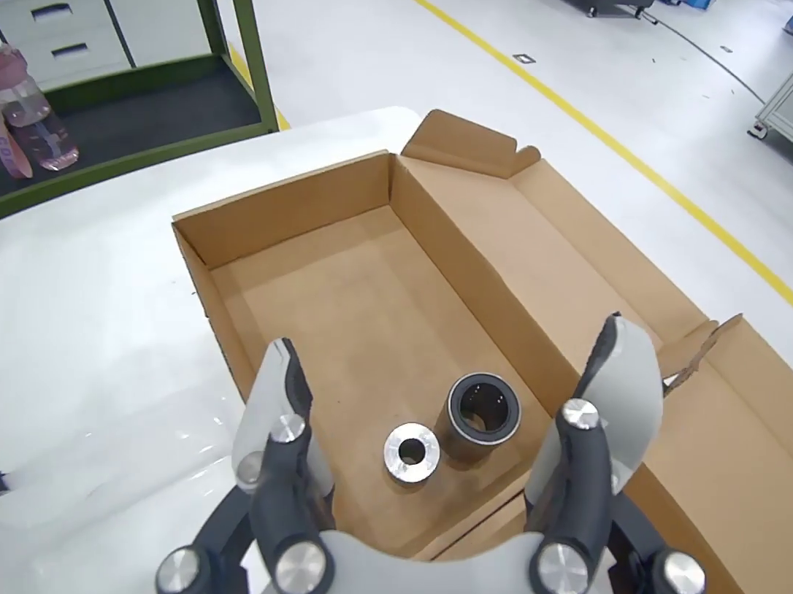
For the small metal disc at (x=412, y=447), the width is 3.8 cm.
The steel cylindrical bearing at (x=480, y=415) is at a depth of 27.3 cm.
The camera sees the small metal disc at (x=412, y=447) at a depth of 24.6 cm.
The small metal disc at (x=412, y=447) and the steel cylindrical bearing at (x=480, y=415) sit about 5.9 cm from each other.
